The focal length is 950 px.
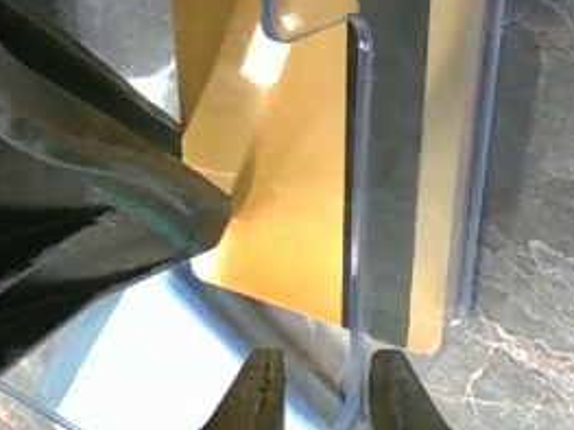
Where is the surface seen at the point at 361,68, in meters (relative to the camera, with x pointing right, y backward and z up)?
(0.012, -0.150, 0.023)

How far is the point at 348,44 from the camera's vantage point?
0.149m

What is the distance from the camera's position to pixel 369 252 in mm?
170

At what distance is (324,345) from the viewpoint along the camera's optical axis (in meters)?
0.210

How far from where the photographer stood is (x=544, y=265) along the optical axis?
0.545 ft

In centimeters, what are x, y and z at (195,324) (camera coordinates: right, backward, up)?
(-2.2, -23.0, -2.7)

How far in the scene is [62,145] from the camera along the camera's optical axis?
11.7cm

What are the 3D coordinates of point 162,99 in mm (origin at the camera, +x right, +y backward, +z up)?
(-27, -209, 25)

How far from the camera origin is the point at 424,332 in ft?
0.595

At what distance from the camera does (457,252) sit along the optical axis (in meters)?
0.171

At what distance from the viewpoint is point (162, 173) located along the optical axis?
14.7cm

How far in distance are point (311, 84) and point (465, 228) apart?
0.039 m

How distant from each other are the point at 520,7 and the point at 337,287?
61 mm

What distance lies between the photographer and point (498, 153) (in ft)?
0.533
